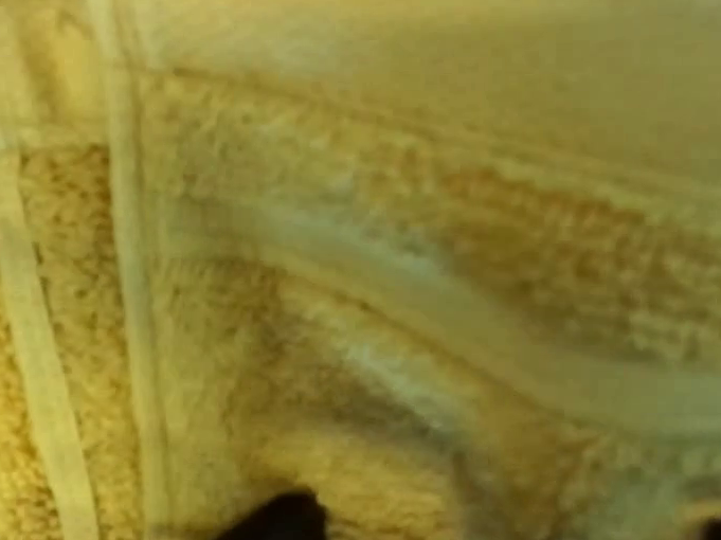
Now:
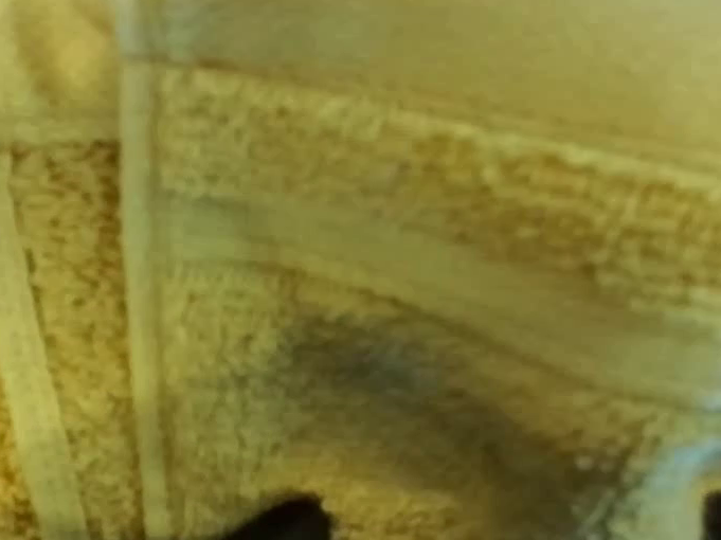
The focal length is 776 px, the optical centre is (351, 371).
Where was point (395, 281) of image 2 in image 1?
moved
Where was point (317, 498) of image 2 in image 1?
moved
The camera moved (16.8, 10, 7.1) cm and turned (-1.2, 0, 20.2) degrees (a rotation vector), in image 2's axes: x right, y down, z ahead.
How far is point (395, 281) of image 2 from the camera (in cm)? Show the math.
In image 1: it moved, so can't triangulate
Estimated depth: about 11.8 cm
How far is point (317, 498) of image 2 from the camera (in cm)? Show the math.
In image 1: it moved, so can't triangulate
Estimated depth: about 13.4 cm
